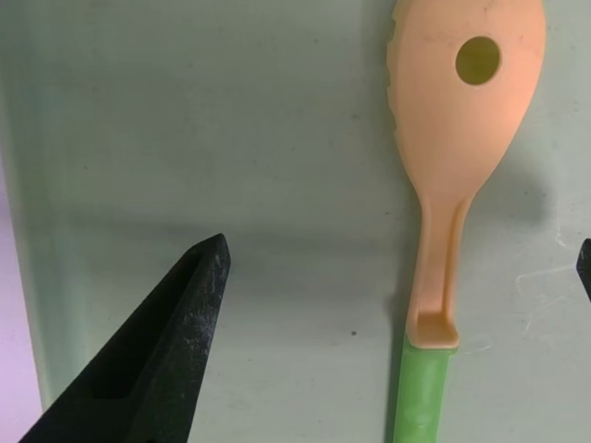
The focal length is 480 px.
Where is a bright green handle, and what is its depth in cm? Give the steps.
Location: (422, 373)
Opposite edges: (395, 424), (436, 432)
Apparent span = √((436 − 395)² + (432 − 424)²) = 42 px
Real span ≈ 1.4 cm
Depth = focal length × real span ÷ apparent span = 480 × 1.4 ÷ 42 = 16.0 cm
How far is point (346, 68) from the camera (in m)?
0.121
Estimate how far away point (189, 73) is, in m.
0.118
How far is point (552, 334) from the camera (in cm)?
15.5
